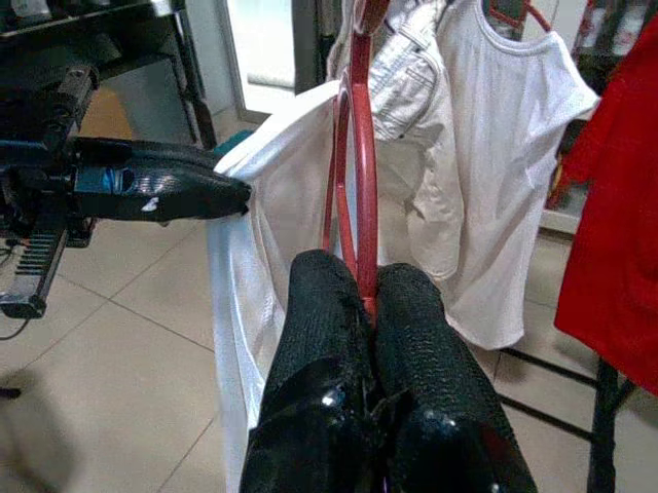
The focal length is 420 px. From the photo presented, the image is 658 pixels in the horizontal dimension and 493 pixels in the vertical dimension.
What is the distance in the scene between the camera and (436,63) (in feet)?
1.812

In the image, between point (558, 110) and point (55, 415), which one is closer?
point (558, 110)

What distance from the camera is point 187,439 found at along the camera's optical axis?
0.902 meters

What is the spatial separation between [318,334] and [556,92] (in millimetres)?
567

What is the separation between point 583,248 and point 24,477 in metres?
1.221

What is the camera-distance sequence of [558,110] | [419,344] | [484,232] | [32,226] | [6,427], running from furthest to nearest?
[6,427] > [484,232] > [558,110] > [32,226] > [419,344]

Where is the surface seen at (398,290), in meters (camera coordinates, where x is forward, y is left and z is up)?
(0.080, -0.013, -0.009)

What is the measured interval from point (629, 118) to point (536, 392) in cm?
62.3

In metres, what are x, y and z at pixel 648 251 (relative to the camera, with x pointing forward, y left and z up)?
(0.641, -0.500, -0.011)

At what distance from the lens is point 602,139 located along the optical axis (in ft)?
2.161

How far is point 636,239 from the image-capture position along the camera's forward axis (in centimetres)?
65.4

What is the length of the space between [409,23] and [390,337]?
59.9cm

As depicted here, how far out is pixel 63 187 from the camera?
16.2cm

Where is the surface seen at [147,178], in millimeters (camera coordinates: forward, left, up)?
(168, 74, 27)

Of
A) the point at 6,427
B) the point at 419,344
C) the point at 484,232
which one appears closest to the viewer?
the point at 419,344

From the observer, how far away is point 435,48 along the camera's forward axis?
556 millimetres

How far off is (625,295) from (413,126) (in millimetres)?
469

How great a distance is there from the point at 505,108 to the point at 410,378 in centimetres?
64.4

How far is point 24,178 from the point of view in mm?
157

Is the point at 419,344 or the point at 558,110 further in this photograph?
the point at 558,110

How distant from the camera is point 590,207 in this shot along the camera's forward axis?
2.312 ft

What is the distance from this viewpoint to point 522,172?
58.3 cm

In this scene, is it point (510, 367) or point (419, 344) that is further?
point (510, 367)
